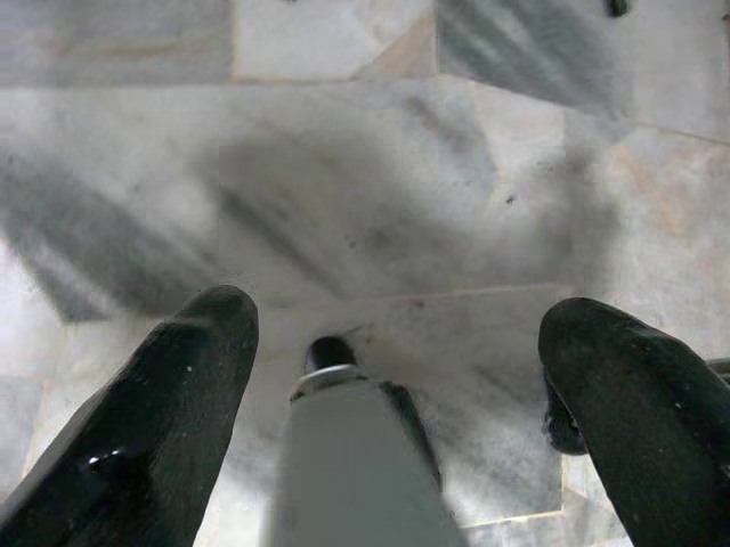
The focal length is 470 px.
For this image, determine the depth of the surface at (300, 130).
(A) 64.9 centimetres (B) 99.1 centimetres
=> A
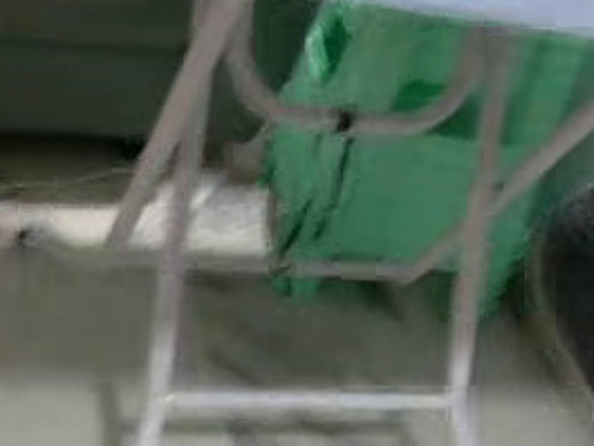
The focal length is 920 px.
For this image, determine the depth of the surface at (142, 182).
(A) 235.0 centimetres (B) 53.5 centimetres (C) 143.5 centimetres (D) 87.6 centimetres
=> D
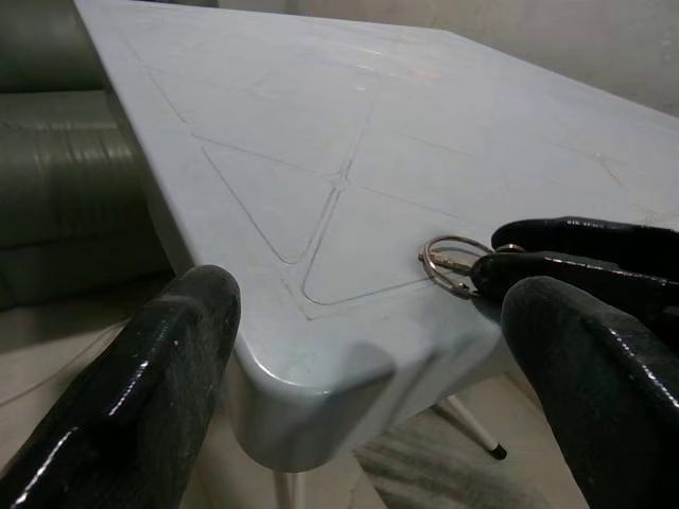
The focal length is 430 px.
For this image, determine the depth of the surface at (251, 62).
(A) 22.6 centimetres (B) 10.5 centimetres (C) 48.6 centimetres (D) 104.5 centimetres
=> C
